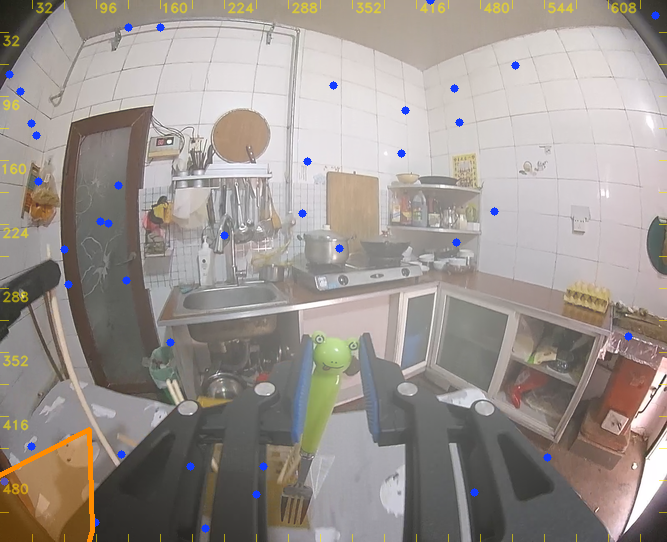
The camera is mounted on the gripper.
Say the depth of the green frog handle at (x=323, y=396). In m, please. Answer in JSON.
{"answer_m": 0.1}
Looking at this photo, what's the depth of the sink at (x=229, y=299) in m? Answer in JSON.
{"answer_m": 1.2}
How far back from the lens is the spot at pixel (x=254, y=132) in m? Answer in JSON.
{"answer_m": 1.4}
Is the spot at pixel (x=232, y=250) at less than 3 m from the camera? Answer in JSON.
{"answer": true}
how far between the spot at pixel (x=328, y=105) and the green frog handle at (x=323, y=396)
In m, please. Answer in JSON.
{"answer_m": 1.9}
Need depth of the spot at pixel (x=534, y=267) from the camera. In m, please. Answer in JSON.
{"answer_m": 1.4}
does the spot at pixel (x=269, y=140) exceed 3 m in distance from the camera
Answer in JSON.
{"answer": false}
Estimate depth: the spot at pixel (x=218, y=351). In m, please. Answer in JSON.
{"answer_m": 1.5}
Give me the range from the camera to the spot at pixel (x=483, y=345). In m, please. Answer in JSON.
{"answer_m": 1.3}
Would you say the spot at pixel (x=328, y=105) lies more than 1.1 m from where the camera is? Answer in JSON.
{"answer": true}
